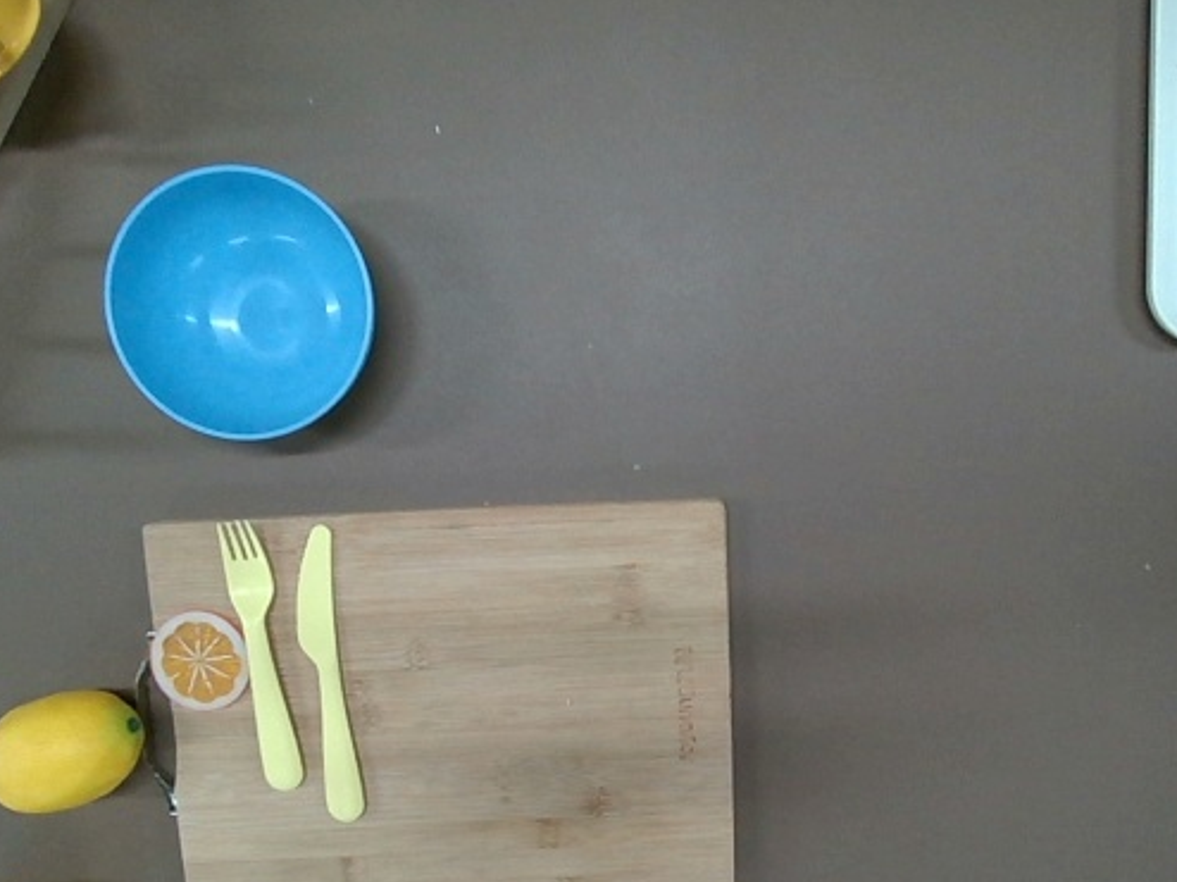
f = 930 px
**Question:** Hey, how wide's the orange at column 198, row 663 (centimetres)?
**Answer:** 5.5

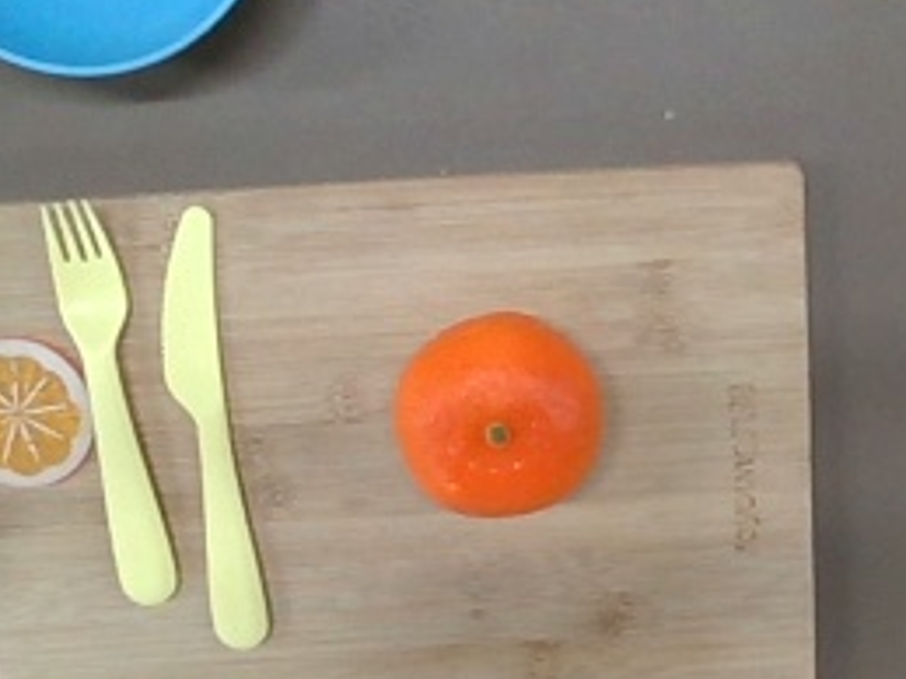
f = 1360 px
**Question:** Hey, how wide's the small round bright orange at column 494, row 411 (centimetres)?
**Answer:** 7.2

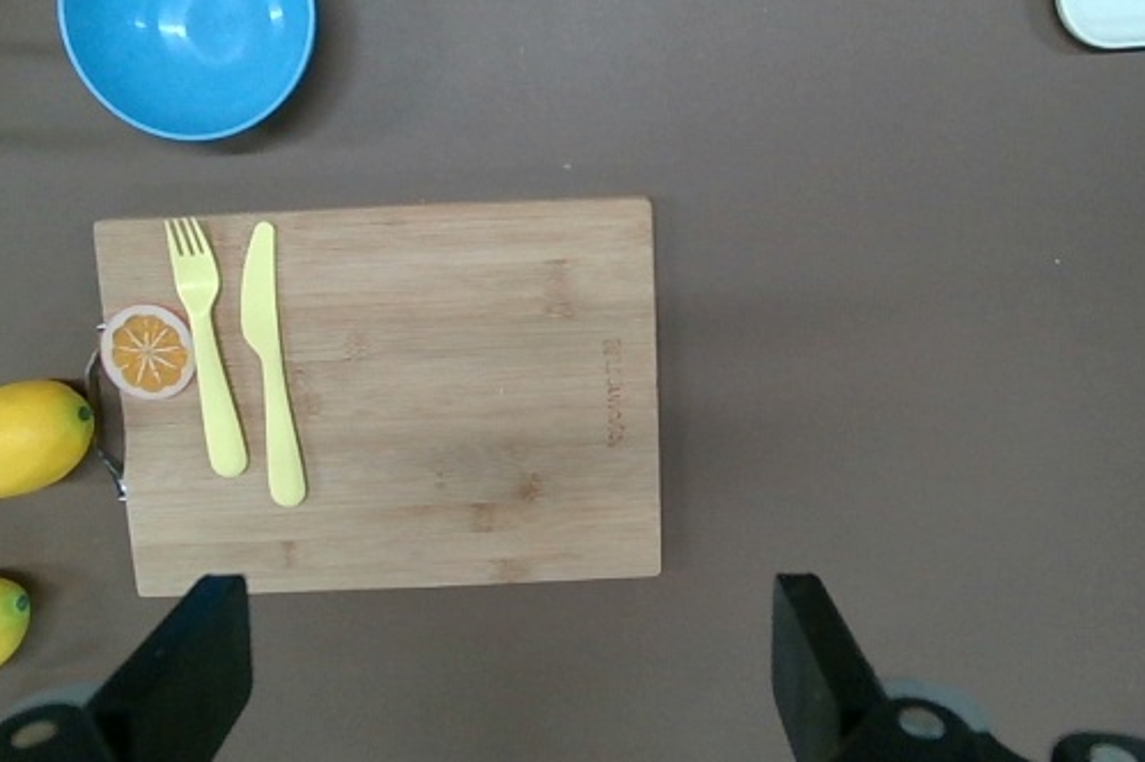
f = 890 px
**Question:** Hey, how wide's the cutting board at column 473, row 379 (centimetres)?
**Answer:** 32.2

